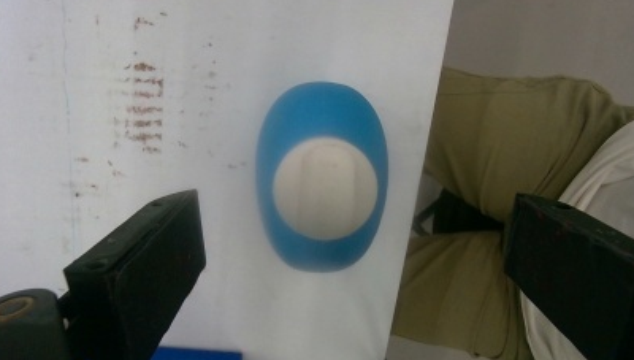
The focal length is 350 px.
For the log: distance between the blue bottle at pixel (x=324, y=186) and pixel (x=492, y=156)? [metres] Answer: 0.379
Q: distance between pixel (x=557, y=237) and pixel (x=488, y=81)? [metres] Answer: 0.412
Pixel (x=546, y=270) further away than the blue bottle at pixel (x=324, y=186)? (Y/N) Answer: N
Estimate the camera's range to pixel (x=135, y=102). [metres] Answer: 0.284
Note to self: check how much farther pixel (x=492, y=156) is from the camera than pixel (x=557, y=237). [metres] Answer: 0.342
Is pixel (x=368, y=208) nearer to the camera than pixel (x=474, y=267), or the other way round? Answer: pixel (x=368, y=208)
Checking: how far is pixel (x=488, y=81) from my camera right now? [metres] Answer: 0.431
